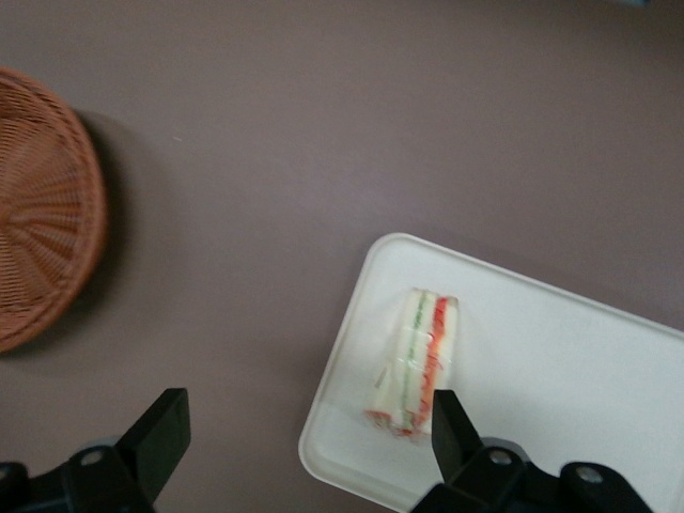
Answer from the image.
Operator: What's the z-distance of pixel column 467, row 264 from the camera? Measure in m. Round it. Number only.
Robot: 0.42
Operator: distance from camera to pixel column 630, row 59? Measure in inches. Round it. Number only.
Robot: 16
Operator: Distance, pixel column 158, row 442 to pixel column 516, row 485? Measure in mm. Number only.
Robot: 99
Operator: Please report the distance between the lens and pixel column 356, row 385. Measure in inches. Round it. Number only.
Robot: 17
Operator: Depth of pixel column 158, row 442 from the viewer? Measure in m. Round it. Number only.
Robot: 0.12
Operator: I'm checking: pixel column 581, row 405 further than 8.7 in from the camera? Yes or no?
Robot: Yes
